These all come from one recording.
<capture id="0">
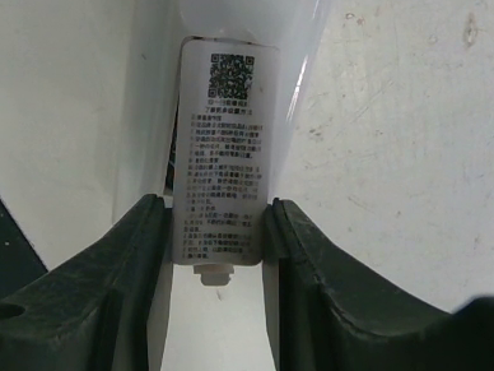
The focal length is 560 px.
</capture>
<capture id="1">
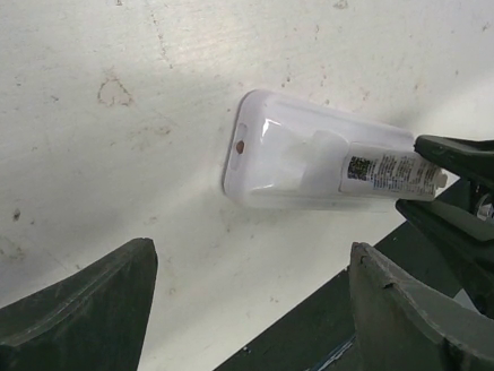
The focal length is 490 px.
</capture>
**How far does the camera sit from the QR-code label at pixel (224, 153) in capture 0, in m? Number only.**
0.136

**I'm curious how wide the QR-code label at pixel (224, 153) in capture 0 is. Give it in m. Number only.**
0.023

